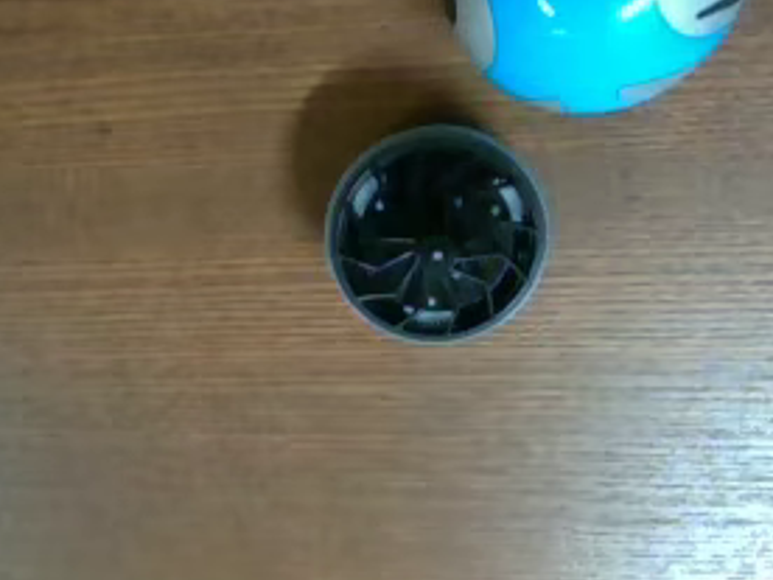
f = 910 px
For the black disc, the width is 5.0 centimetres.
